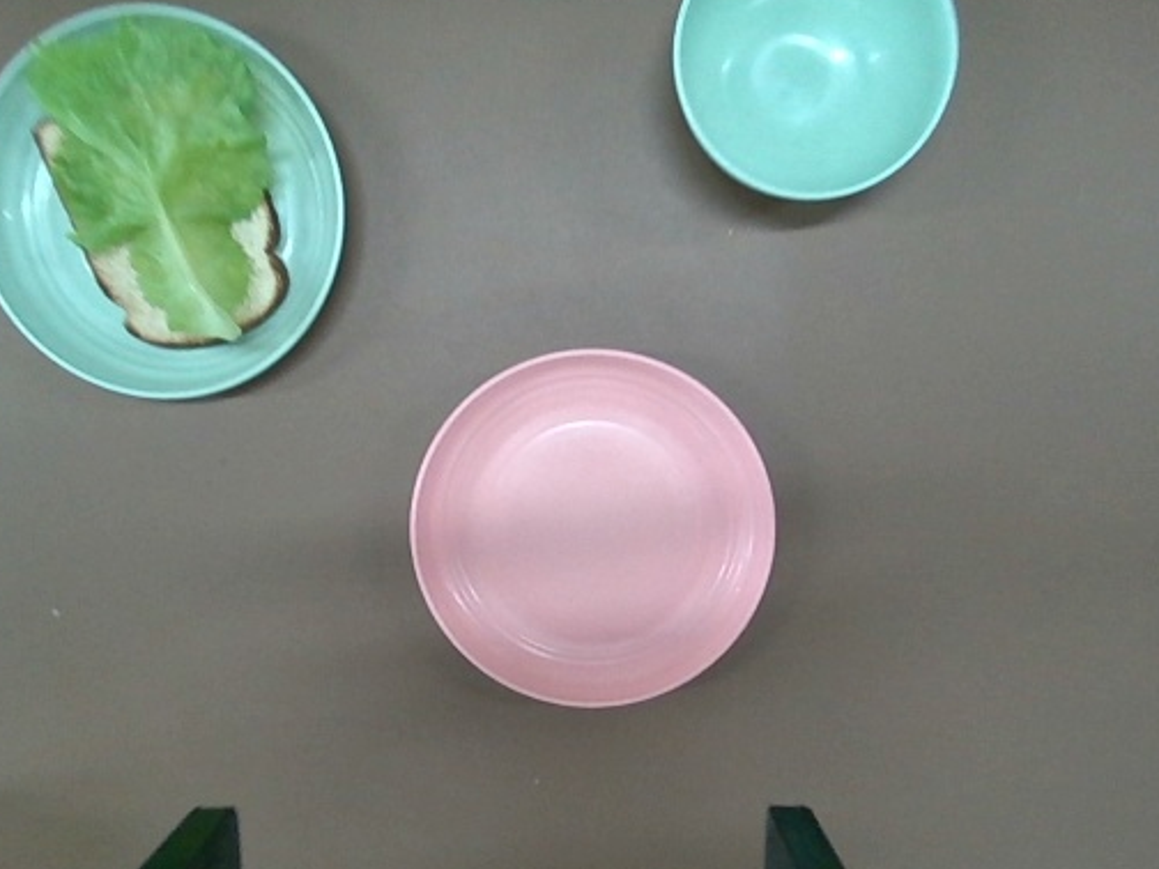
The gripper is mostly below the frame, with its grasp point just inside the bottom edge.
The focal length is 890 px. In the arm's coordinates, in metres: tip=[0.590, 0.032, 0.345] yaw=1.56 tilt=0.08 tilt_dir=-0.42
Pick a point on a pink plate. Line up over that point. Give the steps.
Pink plate: pixel (596, 527)
Going straight down, the gripper lands at: (563, 501)
Error right in the image ≈ 0.018 m
Error up in the image ≈ -0.016 m
Image right, in the arm's axes = (cos(yaw), sin(yaw)) = (cos(1.56), sin(1.56)) = (0.011, 1.000)
Image up, in the arm's axes = (-sin(yaw), cos(yaw)) = (-1.000, 0.011)
Move = error right · image right + error up · image up = 0.018 · (0.011, 1.000) + (-0.016) · (-1.000, 0.011) = (0.016, 0.018) m
Goal = tip + move = (0.590, 0.032) + (0.016, 0.018) = (0.606, 0.050) m
Length of the move = √(0.016² + 0.018²) = 0.024 m
Already lined up (within 0.02 m)? 0.024 ≥ 0.02, so no
